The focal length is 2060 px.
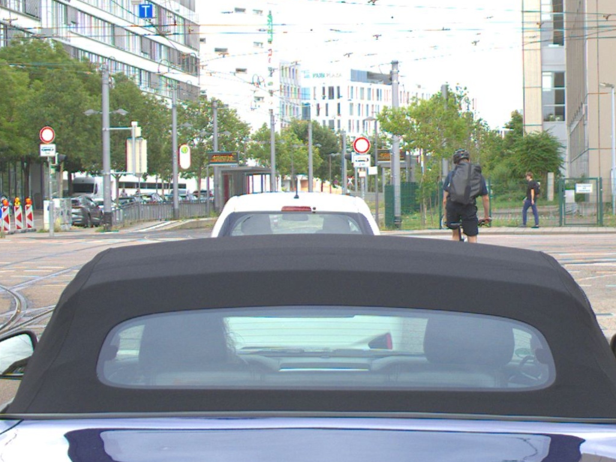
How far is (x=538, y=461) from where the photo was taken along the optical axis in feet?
13.2

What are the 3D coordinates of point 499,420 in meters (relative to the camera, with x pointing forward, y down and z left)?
(4.30, 0.40, -0.40)

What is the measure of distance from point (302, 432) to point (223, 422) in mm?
166

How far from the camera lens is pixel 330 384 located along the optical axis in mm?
6324

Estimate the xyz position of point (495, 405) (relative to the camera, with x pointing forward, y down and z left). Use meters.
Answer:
(4.46, 0.38, -0.41)

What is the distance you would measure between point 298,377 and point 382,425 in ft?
7.72

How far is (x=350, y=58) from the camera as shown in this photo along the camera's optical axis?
70377 mm

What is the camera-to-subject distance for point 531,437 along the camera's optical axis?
4.21 meters

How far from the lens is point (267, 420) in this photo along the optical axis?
13.7 feet

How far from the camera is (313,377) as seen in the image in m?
6.41

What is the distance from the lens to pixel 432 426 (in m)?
4.19

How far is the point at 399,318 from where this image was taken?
457 centimetres

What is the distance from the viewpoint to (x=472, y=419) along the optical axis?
13.8 ft

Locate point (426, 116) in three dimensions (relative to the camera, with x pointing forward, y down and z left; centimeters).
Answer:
(7686, -427, -441)
